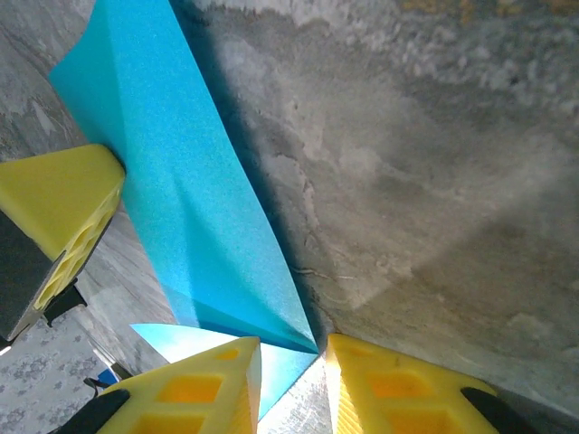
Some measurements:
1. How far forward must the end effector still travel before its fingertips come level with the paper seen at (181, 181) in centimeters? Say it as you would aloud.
three centimetres
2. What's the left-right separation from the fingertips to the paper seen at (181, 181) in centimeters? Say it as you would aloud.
three centimetres left
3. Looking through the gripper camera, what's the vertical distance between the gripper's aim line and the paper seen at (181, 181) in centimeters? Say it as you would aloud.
four centimetres up
